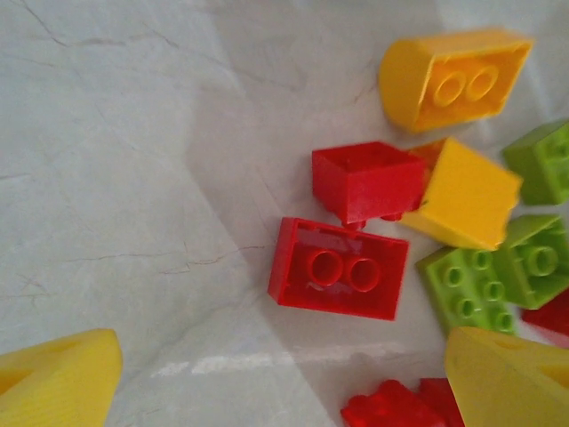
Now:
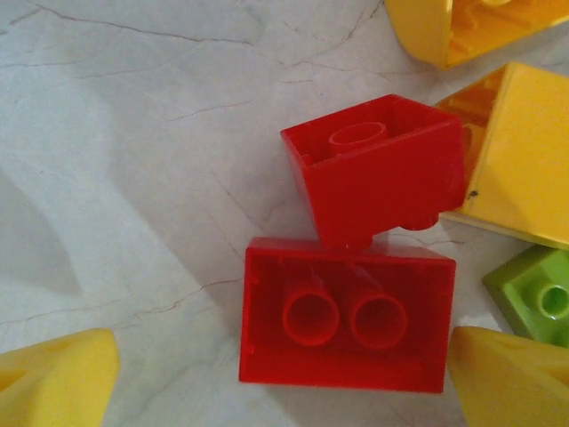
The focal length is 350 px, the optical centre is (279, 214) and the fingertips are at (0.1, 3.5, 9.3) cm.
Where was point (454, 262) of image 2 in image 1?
[408, 243]
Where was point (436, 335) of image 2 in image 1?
[394, 286]
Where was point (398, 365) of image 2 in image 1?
[369, 304]
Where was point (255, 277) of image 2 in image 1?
[296, 238]
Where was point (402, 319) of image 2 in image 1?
[376, 274]
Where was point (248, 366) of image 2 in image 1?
[285, 295]
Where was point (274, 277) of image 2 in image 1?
[301, 241]
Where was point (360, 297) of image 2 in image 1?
[355, 258]
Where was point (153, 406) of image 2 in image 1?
[188, 334]
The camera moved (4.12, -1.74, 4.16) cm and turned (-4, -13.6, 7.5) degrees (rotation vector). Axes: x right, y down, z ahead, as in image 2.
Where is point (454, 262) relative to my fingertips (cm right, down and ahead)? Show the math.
Match in image 1: (408, 243)
Lens distortion: small
Corrected for the turn = (408, 243) rotated by (4, 13.6, -7.5) degrees = (515, 195)
Disparity in y = 195 - 262 = -67 px
Pixels from centre = 195 - 214 = -19 px
Depth = (focal length · move down - pixels from centre · move ahead) / disparity = (350 · (-1.74) - (-19) · 4.16) / (-67) = (-609 - (-79.04)) / (-67) = -529.96 / (-67) = 7.9 cm
Right of the camera = (x - centre x) · depth / focal length = (454 - 279) · 7.9 / 350 = 4.0 cm
Down from the camera = (y - centre y) · depth / focal length = (262 - 214) · 7.9 / 350 = 1.1 cm
Offset = (right, down, depth) - fingertips = (4.0, 1.1, 7.9) - (0.1, 3.5, 9.3) = (3.9, -2.4, -1.4) cm
Is that point where the fingertips would close? no
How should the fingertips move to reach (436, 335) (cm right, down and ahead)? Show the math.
Match in image 1: (394, 286)
Lens distortion: small
Corrected for the turn = (394, 286) rotated by (4, 13.6, -7.5) degrees = (502, 245)
Disparity in y = 245 - 335 = -90 px
Pixels from centre = 245 - 214 = 31 px
Depth = (focal length · move down - pixels from centre · move ahead) / disparity = (350 · (-1.74) - 31 · 4.16) / (-90) = (-609 - 128.96) / (-90) = -737.96 / (-90) = 8.2 cm
Right of the camera = (x - centre x) · depth / focal length = (436 - 279) · 8.2 / 350 = 3.7 cm
Down from the camera = (y - centre y) · depth / focal length = (335 - 214) · 8.2 / 350 = 2.8 cm
Offset = (right, down, depth) - fingertips = (3.7, 2.8, 8.2) - (0.1, 3.5, 9.3) = (3.6, -0.7, -1.1) cm
Is that point where the fingertips would close? maybe
